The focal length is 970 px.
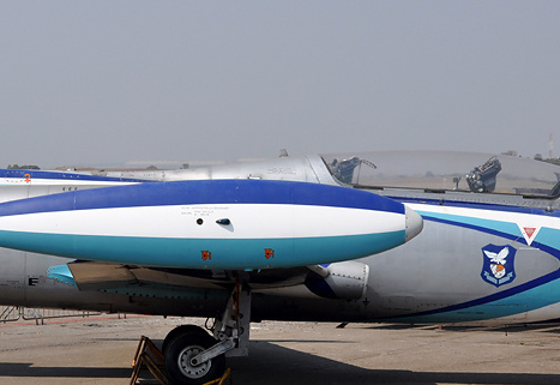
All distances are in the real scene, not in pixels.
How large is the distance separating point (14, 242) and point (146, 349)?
3.57 metres

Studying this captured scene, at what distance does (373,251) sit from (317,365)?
199 inches

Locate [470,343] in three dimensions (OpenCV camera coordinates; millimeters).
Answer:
(3021, 2418, 15759)

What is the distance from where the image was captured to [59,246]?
318 inches

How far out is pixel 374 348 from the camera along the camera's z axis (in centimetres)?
1508

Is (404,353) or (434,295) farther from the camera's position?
(404,353)

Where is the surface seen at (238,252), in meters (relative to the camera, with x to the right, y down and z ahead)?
(-0.36, 0.52, 8.36)

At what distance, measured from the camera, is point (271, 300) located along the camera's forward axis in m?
11.2

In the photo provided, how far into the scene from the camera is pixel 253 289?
422 inches

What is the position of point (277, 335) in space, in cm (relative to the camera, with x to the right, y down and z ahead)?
(-5, 246, 1673)

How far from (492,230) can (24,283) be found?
17.8 feet

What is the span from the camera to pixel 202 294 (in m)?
11.1

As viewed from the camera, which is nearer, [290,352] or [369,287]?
[369,287]

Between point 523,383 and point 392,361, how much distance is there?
221 cm

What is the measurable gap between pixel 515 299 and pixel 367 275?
168 cm

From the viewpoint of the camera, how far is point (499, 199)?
11.4 m

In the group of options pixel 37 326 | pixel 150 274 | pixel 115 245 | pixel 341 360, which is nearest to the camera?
pixel 115 245

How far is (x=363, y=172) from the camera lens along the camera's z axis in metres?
11.4

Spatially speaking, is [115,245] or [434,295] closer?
[115,245]

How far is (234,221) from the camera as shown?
27.6ft

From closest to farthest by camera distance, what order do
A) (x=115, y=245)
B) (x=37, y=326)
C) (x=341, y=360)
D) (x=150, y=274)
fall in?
(x=115, y=245) < (x=150, y=274) < (x=341, y=360) < (x=37, y=326)

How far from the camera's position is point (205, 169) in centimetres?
1193

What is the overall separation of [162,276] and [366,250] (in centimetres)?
301
